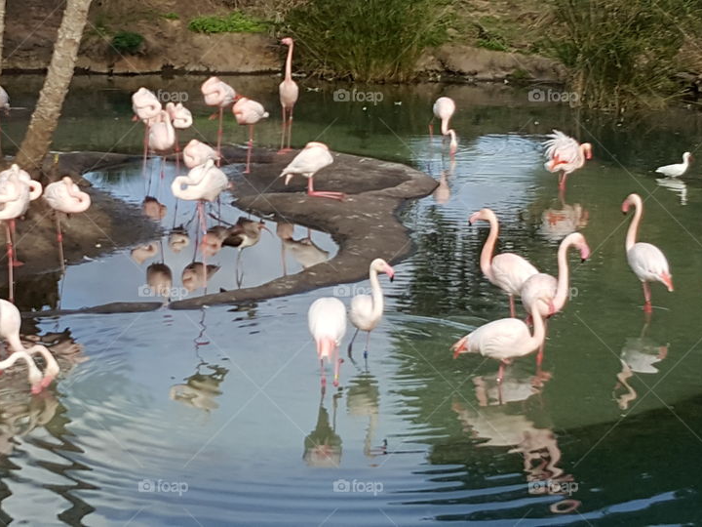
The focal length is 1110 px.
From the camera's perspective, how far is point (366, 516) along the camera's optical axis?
15.6 feet

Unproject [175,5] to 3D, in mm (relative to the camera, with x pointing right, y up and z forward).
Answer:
(-3448, 5053, 21746)

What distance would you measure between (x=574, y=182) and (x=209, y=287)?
16.3 ft

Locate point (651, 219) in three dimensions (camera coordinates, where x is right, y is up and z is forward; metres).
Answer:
(2.72, 0.40, 10.10)

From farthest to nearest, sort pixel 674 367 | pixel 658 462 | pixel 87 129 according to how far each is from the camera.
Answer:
pixel 87 129, pixel 674 367, pixel 658 462

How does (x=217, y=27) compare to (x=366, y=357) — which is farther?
(x=217, y=27)

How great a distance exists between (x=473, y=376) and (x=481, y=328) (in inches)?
16.4

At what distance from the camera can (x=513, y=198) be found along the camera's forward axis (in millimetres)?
10884

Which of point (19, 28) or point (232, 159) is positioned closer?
point (232, 159)

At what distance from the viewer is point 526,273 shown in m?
7.00

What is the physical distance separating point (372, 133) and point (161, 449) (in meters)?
9.83

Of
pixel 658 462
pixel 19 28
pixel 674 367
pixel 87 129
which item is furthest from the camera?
pixel 19 28

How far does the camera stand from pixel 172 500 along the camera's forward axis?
15.9ft

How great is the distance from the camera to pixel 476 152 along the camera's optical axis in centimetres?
1327

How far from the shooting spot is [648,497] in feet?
16.3

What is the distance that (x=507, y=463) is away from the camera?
17.3 feet

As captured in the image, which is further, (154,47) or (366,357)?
(154,47)

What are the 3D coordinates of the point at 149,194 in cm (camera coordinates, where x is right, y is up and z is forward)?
(-199, 68, 1094)

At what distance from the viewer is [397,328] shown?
7.08m

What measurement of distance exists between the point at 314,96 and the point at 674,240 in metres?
9.62

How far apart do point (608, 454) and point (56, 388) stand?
9.63ft

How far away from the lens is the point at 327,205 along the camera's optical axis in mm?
10155

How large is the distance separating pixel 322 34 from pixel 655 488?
14836mm
